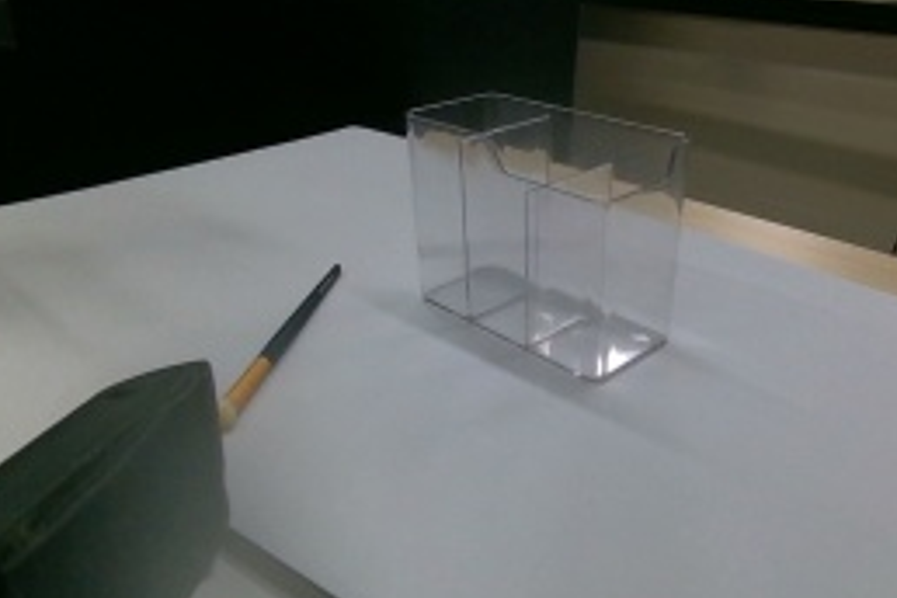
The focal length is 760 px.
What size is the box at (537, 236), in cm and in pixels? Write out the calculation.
Real size ≈ 12.2 cm
Edges: (526, 350), (550, 105)
Size in pixels = √((550 − 526)² + (350 − 105)²) = 246 px
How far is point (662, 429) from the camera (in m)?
0.306
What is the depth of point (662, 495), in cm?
27.1
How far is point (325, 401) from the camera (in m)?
0.328
